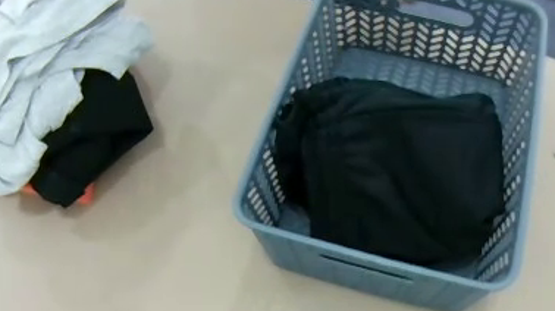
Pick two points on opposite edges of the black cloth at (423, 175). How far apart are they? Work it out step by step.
True span ≈ 19.4 cm
Endpoints: (277, 158), (503, 185)
Apparent span = √((503 − 277)² + (185 − 158)²) = 228 px
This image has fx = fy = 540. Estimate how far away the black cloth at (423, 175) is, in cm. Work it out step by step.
Depth = focal length × true span / apparent span = 540 × 19.4 / 228 = 45.9 cm
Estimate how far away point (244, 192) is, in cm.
40.9
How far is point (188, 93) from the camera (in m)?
0.596
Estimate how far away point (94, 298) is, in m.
0.512
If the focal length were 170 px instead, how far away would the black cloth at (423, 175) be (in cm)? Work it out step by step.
Depth = focal length × true span / apparent span = 170 × 19.4 / 228 = 14.5 cm
